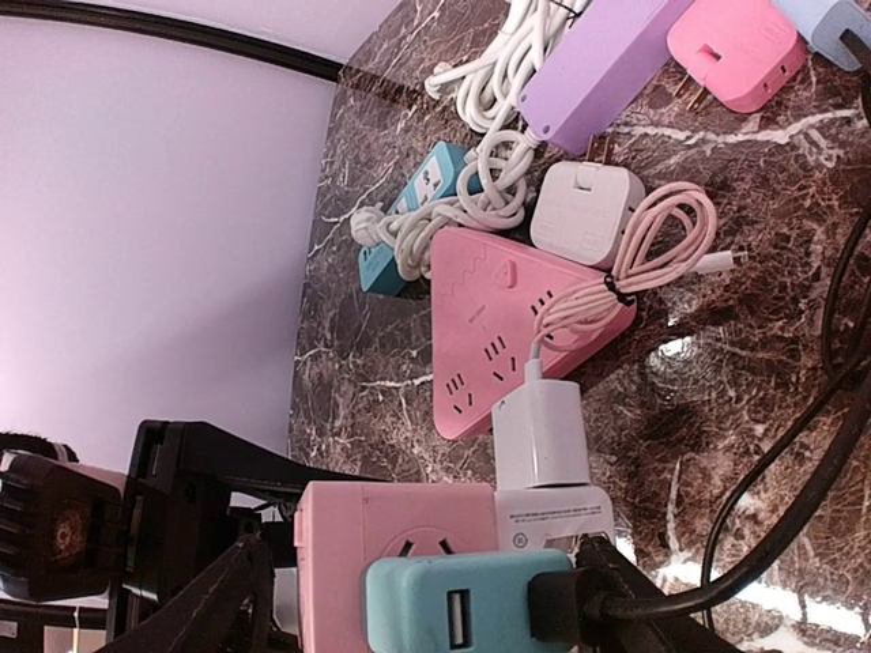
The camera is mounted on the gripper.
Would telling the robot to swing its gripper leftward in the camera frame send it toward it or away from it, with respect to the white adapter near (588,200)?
away from it
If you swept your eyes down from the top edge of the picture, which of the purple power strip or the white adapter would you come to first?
the purple power strip
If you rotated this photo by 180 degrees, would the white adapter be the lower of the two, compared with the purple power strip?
no
